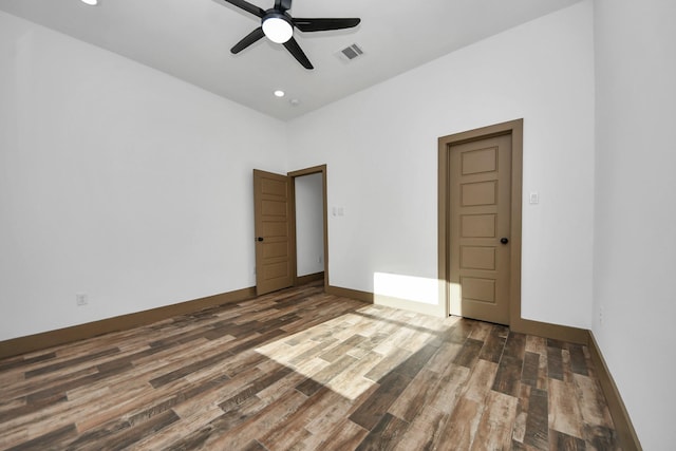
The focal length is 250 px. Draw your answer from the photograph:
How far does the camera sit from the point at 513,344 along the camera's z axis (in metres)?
2.43

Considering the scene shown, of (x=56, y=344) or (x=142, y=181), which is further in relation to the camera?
(x=142, y=181)

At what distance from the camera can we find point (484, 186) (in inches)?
118

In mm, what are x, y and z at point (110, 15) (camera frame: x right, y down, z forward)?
(-2242, -2070, 2463)

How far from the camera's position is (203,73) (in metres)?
3.43

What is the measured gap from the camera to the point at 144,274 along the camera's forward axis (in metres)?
3.21

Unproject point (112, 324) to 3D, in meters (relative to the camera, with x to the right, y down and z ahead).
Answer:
(-2.64, 1.16, 2.93)

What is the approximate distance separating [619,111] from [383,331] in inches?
102

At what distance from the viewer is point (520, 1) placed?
235 cm

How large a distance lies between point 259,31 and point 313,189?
3.53 metres

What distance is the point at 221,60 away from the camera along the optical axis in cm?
317

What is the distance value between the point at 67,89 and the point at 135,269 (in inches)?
83.8

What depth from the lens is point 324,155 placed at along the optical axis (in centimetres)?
439

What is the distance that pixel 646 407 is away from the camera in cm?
107

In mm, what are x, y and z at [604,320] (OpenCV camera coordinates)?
(1986, 708, 1862)

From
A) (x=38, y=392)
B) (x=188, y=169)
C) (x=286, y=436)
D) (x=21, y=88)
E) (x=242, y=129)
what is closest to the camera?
(x=286, y=436)

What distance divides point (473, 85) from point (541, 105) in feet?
2.45

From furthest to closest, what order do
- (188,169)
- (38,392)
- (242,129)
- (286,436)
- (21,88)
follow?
1. (242,129)
2. (188,169)
3. (21,88)
4. (38,392)
5. (286,436)

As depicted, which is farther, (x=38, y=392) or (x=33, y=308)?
(x=33, y=308)

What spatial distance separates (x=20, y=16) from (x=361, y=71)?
11.7 feet

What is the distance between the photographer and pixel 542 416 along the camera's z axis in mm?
1523

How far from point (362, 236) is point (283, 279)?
6.22 ft

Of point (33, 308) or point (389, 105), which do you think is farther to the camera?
point (389, 105)
